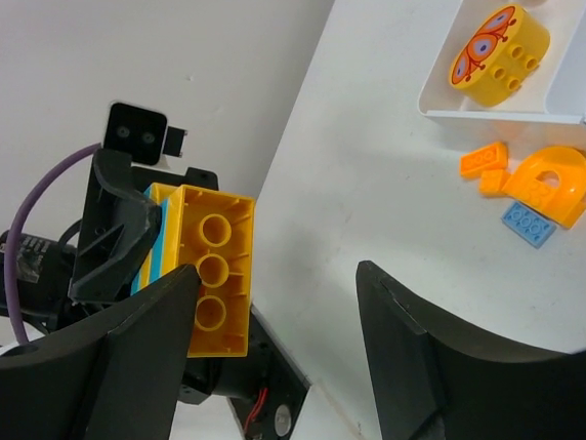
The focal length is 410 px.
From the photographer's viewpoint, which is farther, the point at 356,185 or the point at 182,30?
the point at 182,30

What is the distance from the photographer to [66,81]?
0.594 meters

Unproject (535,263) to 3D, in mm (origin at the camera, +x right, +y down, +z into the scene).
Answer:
(142, 25, 236)

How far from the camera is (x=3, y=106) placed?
1.869 feet

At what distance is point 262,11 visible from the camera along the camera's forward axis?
0.686 meters

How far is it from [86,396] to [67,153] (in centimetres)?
64.4

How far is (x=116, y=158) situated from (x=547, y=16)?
0.310 m

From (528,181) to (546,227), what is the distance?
0.031 m

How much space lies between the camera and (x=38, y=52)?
1.878 feet

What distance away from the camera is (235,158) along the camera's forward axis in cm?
72.4

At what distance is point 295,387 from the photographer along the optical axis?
1.309ft

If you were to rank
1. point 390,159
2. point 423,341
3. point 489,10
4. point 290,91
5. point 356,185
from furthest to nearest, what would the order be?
point 290,91 → point 356,185 → point 390,159 → point 489,10 → point 423,341

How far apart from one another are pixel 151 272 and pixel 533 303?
20.9 centimetres

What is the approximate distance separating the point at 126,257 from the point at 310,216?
328mm

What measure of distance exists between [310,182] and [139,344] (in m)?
0.449

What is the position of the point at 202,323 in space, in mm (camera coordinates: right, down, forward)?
(-35, 40, 158)

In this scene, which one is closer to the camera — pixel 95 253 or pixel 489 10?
pixel 95 253

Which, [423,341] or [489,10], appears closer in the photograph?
[423,341]

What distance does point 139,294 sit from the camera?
0.363 ft

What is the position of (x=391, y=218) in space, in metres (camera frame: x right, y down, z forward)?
(0.089, -0.001, 0.364)

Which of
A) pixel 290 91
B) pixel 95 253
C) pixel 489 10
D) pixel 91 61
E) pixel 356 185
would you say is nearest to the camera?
pixel 95 253

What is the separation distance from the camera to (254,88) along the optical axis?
2.329 ft

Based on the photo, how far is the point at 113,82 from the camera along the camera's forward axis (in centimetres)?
62.0
